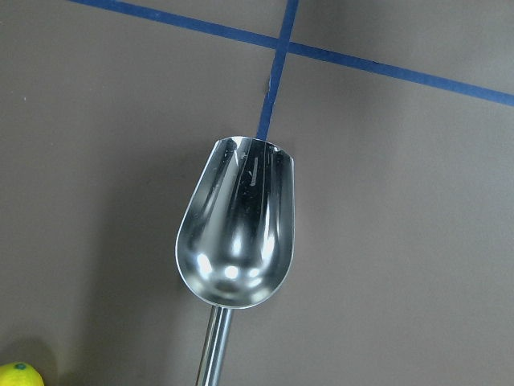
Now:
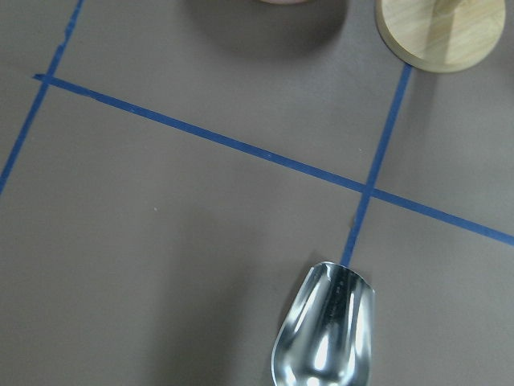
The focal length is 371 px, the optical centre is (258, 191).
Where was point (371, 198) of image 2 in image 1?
[287, 54]
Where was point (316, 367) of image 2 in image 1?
[232, 254]
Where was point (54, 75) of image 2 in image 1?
out of view
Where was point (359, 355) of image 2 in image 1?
[281, 233]
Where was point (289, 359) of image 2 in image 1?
[200, 247]
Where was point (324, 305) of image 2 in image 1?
[236, 183]
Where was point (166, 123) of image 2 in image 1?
out of view
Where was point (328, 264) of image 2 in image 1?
[237, 138]
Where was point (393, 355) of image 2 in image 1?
[325, 232]
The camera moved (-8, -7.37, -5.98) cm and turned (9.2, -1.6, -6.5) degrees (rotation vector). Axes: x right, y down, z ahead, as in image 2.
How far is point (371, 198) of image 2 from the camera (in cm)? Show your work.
Same point in image 1: (287, 54)
Lens distortion: small
With the camera's turn undone = (287, 54) rotated by (-9.2, 1.6, 6.5) degrees = (307, 123)
Disparity in y = 123 − 198 = -75 px
Pixels from centre = 123 − 191 = -68 px
Depth = (focal length × move down − pixels from centre × move ahead) / disparity = (371 × (-7.37) − (-68) × (-5.98)) / (-75) = (-2734.27 − 406.64) / (-75) = -3140.91 / (-75) = 41.9 cm
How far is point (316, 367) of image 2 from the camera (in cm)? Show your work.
Same point in image 1: (232, 254)
Lens distortion: small
With the camera's turn undone = (232, 254) rotated by (-9.2, 1.6, 6.5) degrees = (231, 314)
Disparity in x = 231 − 316 = -85 px
Pixels from centre = 231 − 258 = -27 px
Depth = (focal length × move right − pixels from centre × move ahead) / disparity = (371 × (-8) − (-27) × (-5.98)) / (-85) = (-2968 − 161.46) / (-85) = -3129.46 / (-85) = 36.8 cm
